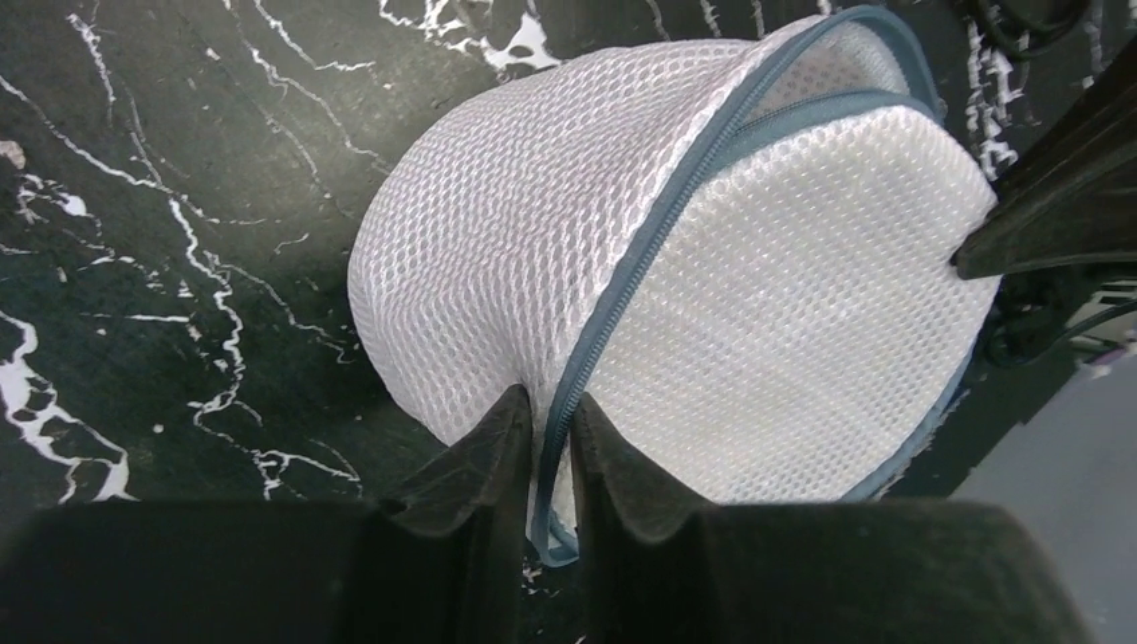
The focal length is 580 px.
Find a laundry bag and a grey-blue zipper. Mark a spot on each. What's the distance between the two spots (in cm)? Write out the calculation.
Laundry bag: pixel (661, 235), depth ≈ 12.2 cm
Grey-blue zipper: pixel (700, 164), depth ≈ 12.1 cm
Gap across the image ≈ 1.7 cm
Depth gap = 12.2 − 12.1 = 0.1 cm
Distance = √(gap across the image² + depth gap²) = √(1.7² + 0.1²) = 1.7 cm
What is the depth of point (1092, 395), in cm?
41.5
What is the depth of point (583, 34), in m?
0.244
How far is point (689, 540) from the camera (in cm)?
3.5
